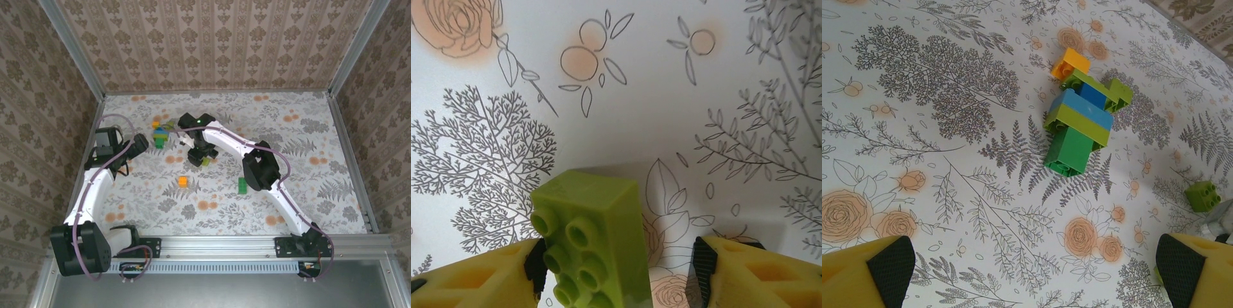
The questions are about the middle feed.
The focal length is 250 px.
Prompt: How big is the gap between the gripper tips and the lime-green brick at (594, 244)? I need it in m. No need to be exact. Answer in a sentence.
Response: The separation between the fingertips and the lime-green brick at (594, 244) measures 0.02m.

